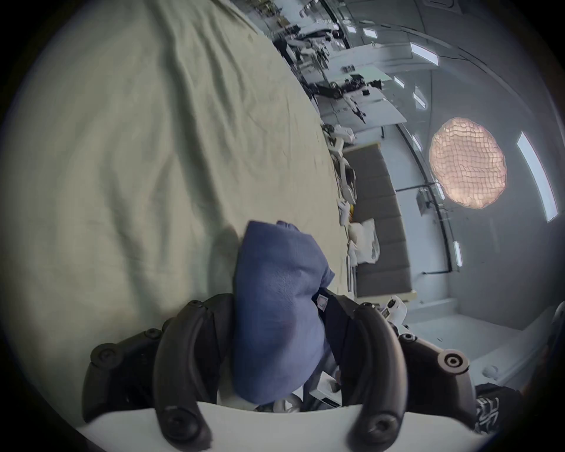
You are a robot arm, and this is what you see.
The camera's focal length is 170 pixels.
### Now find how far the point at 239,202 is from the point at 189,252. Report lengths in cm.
approx. 7.0 centimeters

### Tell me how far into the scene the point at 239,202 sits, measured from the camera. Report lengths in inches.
approx. 6.0 inches

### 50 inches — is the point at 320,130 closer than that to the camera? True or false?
true

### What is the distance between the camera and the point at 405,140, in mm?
approx. 5660 millimeters

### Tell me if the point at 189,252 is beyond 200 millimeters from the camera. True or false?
false

